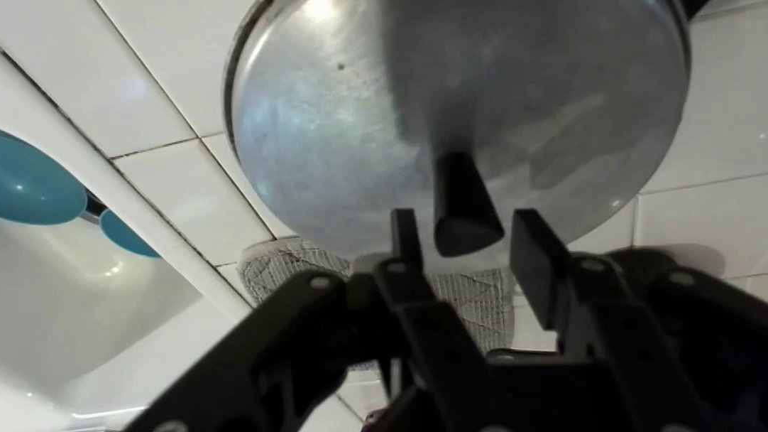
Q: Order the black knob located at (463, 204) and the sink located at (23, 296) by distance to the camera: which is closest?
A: the black knob
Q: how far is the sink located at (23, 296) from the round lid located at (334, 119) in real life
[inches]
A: 25.0 in
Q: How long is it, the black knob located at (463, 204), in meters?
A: 0.038 m
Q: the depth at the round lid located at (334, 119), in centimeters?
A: 18.4 cm
